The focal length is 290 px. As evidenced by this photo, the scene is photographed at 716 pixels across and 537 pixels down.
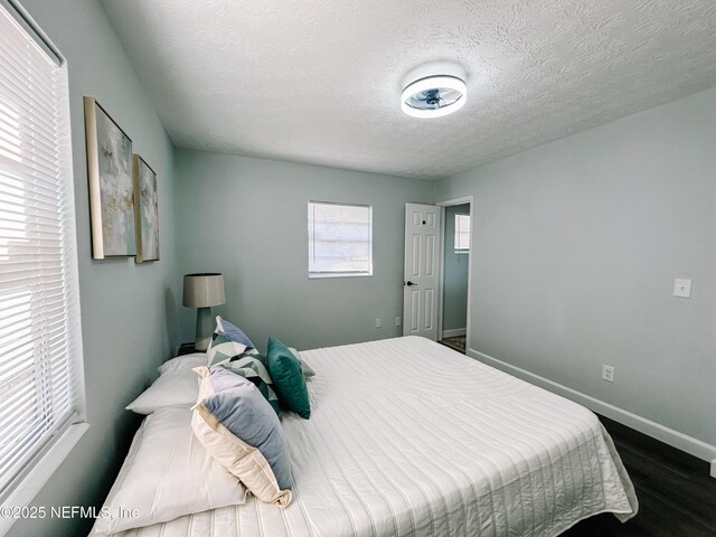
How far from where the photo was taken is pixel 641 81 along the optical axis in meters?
1.81

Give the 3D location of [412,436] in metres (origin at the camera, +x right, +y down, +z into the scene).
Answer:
(0.25, 0.78, 1.33)

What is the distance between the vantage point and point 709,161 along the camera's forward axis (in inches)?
75.1

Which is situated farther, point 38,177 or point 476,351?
point 476,351

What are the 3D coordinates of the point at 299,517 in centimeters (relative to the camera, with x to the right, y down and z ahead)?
(-19, 80, 92)

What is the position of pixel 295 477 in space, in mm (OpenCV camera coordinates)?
(-237, 796, 1092)

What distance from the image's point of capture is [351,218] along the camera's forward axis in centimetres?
390

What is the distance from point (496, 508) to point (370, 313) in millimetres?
2974

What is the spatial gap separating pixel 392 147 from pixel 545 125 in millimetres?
1349

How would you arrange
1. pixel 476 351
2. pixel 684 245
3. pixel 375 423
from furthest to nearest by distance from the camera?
pixel 476 351, pixel 684 245, pixel 375 423

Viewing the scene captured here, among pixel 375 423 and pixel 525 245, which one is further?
pixel 525 245

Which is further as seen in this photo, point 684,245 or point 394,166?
point 394,166

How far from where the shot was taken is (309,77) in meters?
1.75

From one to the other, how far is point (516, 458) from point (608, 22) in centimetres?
200

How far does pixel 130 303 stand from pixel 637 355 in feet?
11.6

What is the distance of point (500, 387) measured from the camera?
5.82ft

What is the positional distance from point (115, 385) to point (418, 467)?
136 centimetres

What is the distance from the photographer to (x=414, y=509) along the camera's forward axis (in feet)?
3.21

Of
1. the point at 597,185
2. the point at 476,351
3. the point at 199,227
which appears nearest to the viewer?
the point at 597,185

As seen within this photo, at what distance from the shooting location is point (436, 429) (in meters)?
1.38

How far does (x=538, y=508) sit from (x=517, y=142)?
291 centimetres

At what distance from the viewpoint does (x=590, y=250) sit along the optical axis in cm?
257

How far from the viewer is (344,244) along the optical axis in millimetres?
3873
